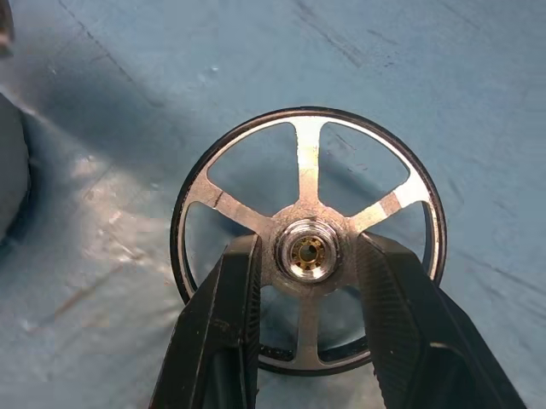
Give me the depth of the dark spoked rotor at (307, 163). Use a full sentence. Judging by eye, the dark spoked rotor at (307, 163) is 98 mm from the camera.
Please tell me the depth of pixel (392, 262) as seen from the camera. Tell me briefly. Pixel (392, 262) is at a depth of 75 mm.
Check whether pixel (23, 331) lies at a greater depth than pixel (43, 20). (yes/no) no
